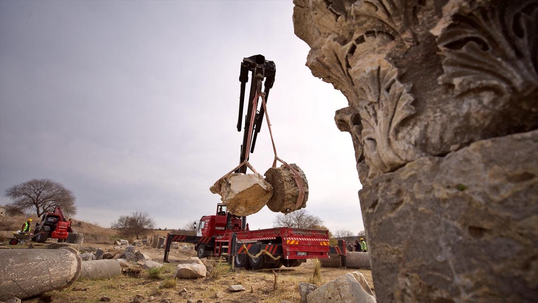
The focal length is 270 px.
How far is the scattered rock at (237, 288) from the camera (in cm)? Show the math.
Opposite edges: (228, 289), (245, 287)
Physical size ≈ 31.7 cm
Size in pixels = √((245 − 228)² + (289 − 287)²) = 17 px
Distance from the camera = focal length × physical size ÷ size in pixels = 270 × 31.7 ÷ 17 = 503.5 cm
